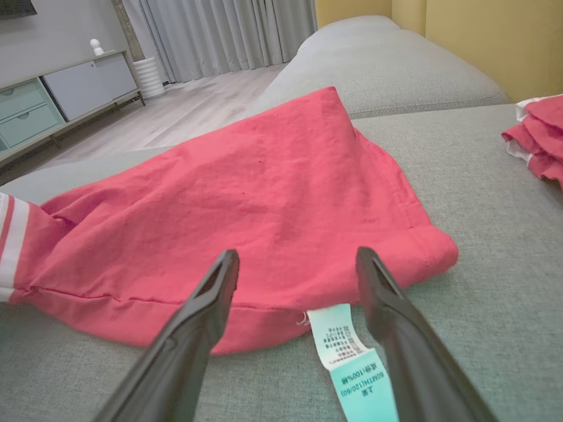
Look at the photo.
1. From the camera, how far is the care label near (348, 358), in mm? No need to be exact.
129 mm
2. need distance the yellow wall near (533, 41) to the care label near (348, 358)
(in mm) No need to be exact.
649 mm
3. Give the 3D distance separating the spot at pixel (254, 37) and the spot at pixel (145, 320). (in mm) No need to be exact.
3805 mm
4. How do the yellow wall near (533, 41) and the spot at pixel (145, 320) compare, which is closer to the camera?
The spot at pixel (145, 320)
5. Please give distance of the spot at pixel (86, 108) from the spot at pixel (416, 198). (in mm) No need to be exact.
2731 mm
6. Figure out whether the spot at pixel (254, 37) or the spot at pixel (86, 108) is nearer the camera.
The spot at pixel (86, 108)
